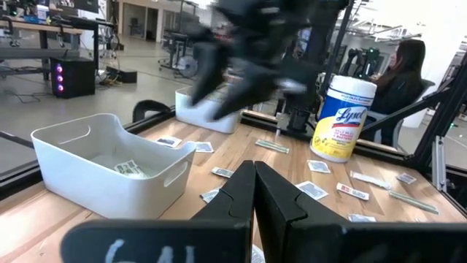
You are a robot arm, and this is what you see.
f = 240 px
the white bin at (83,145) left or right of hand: left
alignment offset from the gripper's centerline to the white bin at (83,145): left by 0.26 m, then down by 0.09 m
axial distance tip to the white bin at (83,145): 0.26 m
